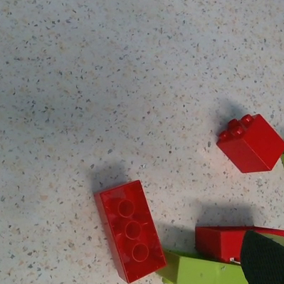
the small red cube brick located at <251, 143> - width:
5 centimeters.
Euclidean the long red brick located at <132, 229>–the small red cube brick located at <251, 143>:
12 centimeters.
